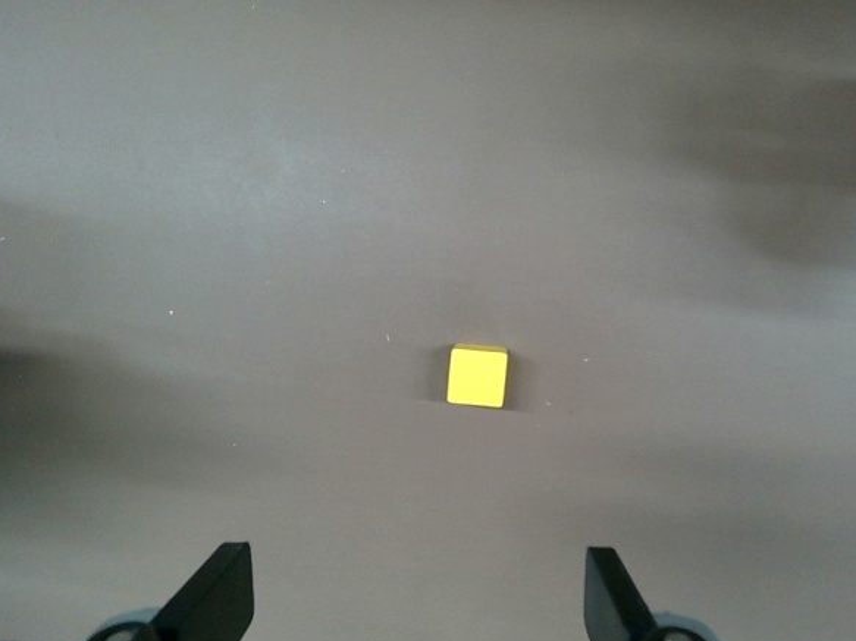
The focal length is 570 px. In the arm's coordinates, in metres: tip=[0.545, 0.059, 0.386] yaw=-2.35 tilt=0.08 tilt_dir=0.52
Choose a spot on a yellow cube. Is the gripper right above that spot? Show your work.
Yellow cube: at (479, 365)
Going straight down, the gripper lands at: (477, 384)
Gap right in the image ≈ 0.002 m
Gap up in the image ≈ 0.017 m
Image right, in the arm's axes = (cos(yaw), sin(yaw)) = (cos(-2.35), sin(-2.35)) = (-0.703, -0.711)
Image up, in the arm's axes = (-sin(yaw), cos(yaw)) = (0.711, -0.703)
Move = gap right × image right + gap up × image up = 0.002 × (-0.703, -0.711) + 0.017 × (0.711, -0.703) = (0.011, -0.013) m
Target = tip + move = (0.545, 0.059) + (0.011, -0.013) = (0.556, 0.046) m
Distance to move = √(0.011² + (-0.013)²) = 0.017 m
Lined up (within 0.02 m)? 0.017 < 0.02, so yes
